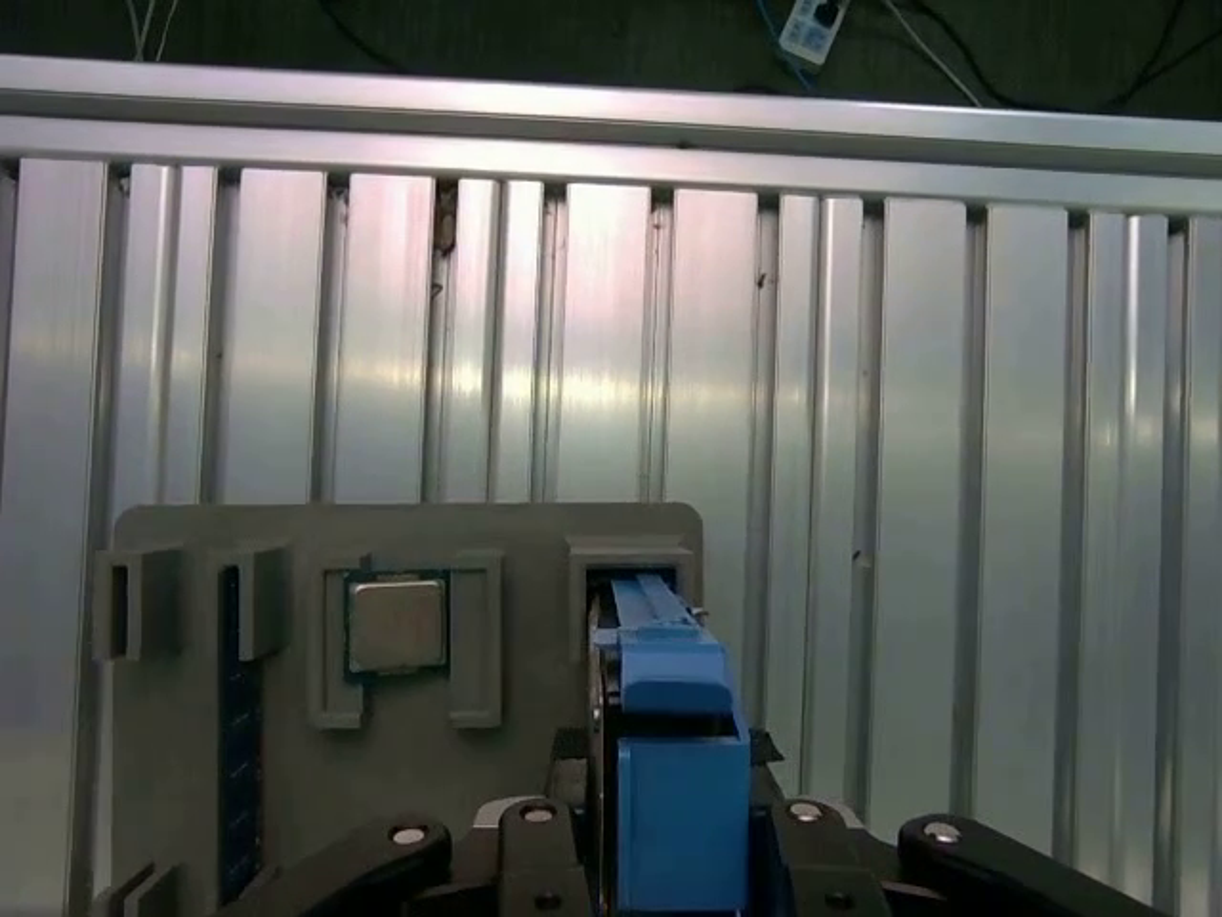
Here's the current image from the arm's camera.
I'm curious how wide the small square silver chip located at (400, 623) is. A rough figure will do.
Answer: I'd put it at 3 centimetres.
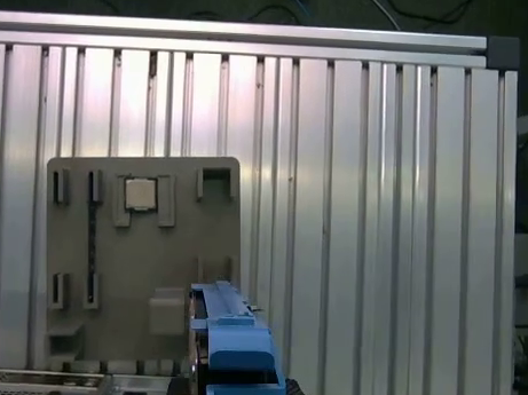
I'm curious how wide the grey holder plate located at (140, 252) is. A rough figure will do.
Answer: I'd put it at 21 centimetres.
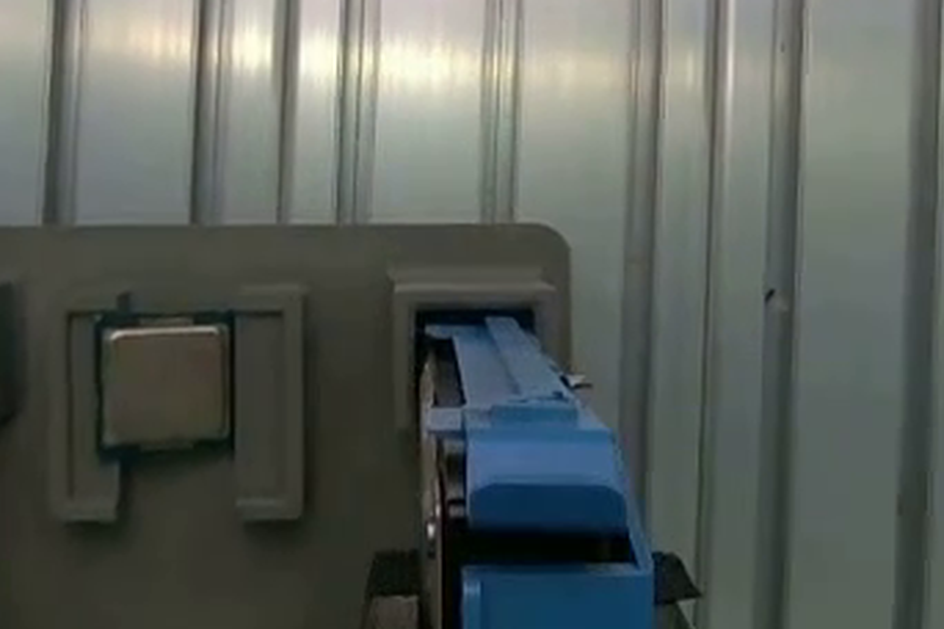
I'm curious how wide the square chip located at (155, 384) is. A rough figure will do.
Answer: I'd put it at 3 centimetres.
